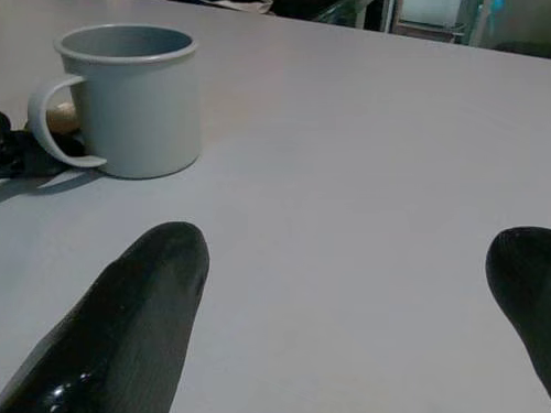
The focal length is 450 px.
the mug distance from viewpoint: 250 millimeters
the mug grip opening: 97 millimeters
